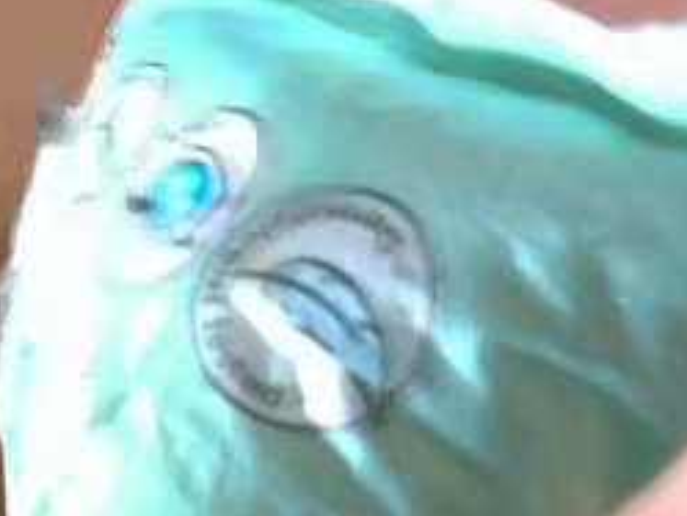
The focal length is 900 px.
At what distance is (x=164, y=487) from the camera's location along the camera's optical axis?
76 millimetres

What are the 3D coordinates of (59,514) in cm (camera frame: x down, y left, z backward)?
(2.4, 2.6, -7.9)

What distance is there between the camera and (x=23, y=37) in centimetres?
54.8

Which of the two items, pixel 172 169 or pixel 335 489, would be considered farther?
pixel 172 169

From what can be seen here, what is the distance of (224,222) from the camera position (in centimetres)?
8.9

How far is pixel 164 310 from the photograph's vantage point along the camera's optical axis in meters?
0.086

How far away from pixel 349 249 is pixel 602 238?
2.2cm

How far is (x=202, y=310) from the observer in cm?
8.3

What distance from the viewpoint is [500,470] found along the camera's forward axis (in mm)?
78

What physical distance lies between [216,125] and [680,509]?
0.996ft

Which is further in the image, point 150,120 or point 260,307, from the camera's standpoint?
point 150,120

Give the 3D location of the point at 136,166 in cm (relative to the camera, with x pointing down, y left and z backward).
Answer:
(-1.0, 2.3, -10.0)

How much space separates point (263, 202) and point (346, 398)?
22mm

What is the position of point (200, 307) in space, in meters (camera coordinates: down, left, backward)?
(0.005, 0.014, -0.084)

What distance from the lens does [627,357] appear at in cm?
8.1

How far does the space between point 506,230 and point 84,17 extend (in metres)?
0.517

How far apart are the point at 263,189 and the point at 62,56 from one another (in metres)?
0.533

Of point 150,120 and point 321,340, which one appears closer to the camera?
point 321,340

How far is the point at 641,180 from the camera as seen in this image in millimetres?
88

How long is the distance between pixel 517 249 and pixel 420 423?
1.8 centimetres

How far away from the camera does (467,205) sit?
0.282 ft
